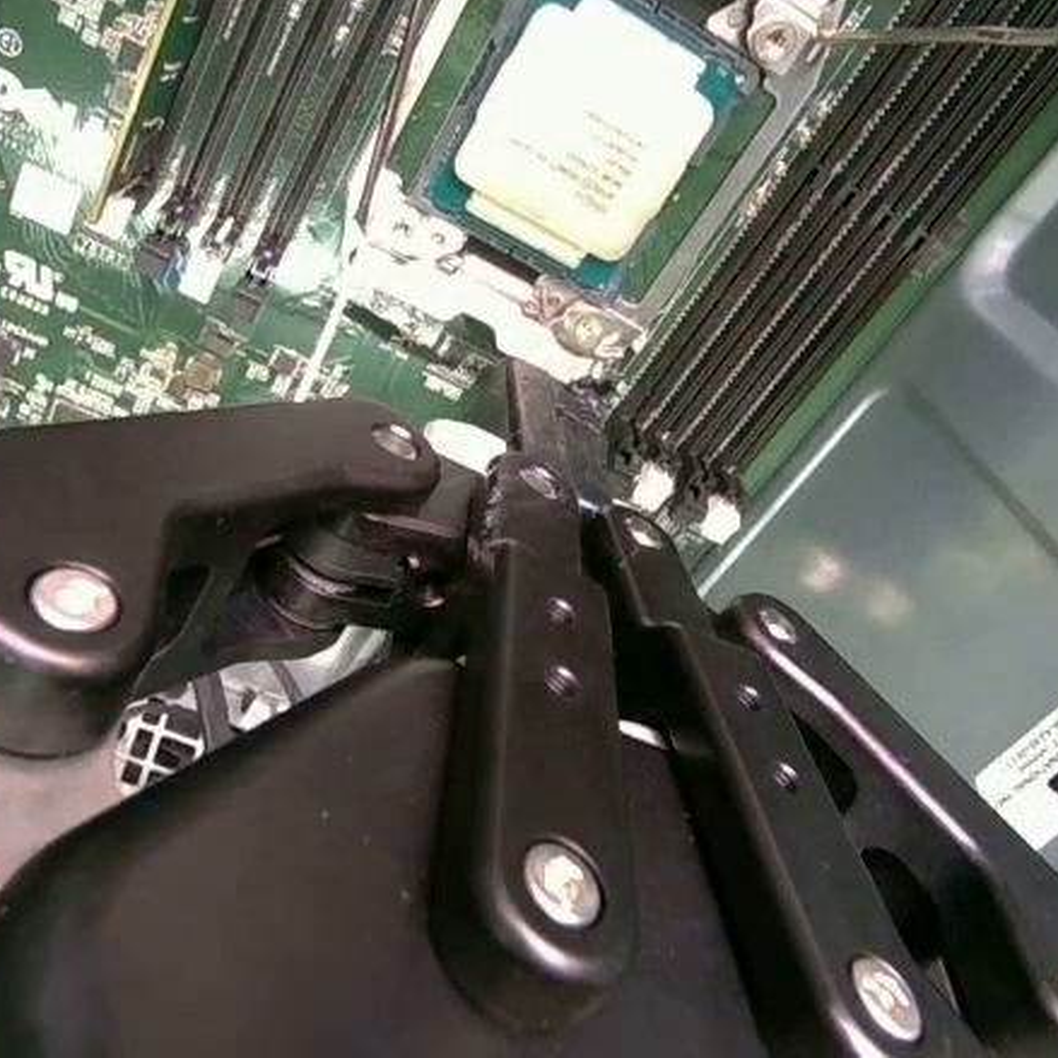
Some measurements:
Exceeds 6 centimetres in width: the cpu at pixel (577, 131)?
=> no
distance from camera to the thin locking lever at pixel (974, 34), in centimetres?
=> 14.6 centimetres
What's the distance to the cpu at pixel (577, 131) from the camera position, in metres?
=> 0.192 metres
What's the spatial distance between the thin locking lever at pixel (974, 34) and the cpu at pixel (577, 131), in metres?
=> 0.073 metres
